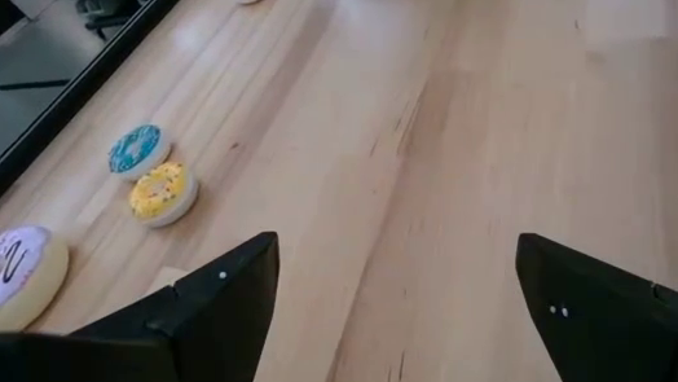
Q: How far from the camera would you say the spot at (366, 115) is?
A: 27.1 cm
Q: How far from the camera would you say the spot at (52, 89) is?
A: 305.5 cm
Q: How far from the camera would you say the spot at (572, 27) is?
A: 24.6 cm
